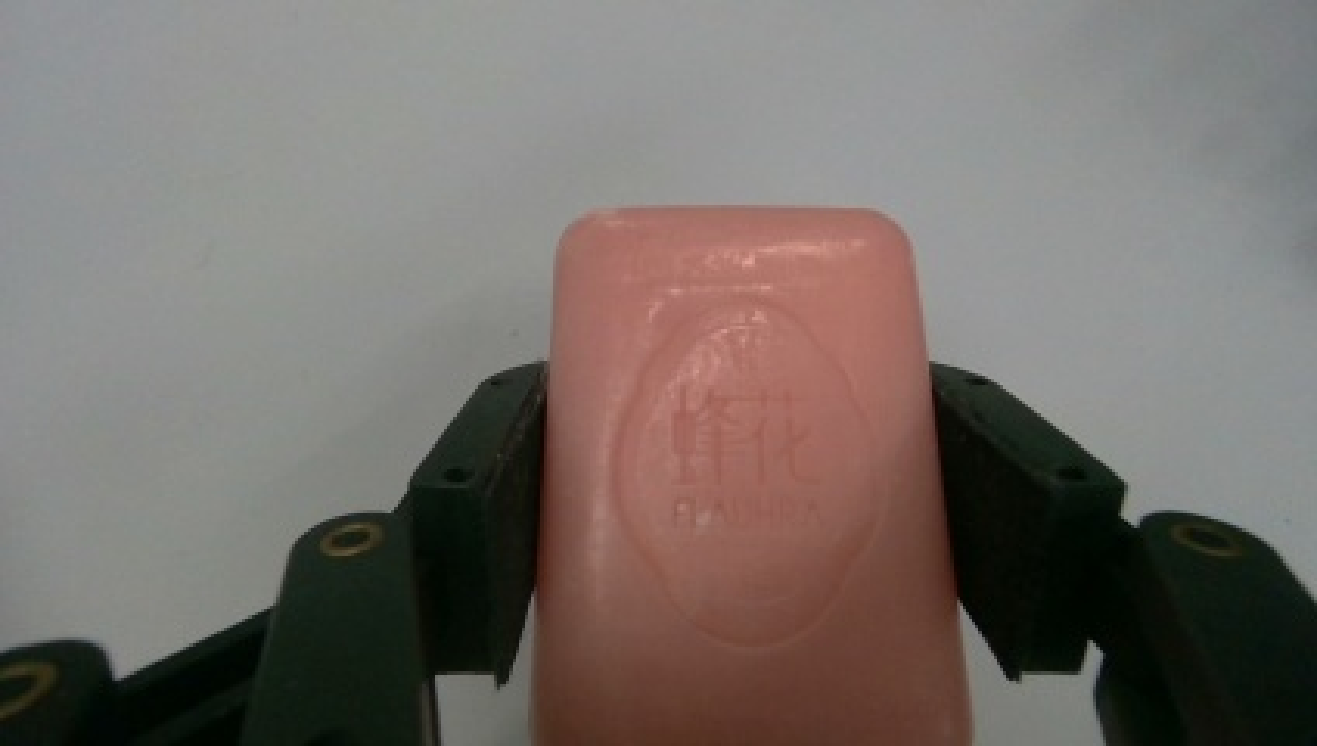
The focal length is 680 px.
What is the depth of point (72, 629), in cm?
12.7
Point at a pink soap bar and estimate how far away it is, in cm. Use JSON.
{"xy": [747, 601], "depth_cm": 7.6}
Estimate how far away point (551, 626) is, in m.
0.078
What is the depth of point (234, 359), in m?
0.152
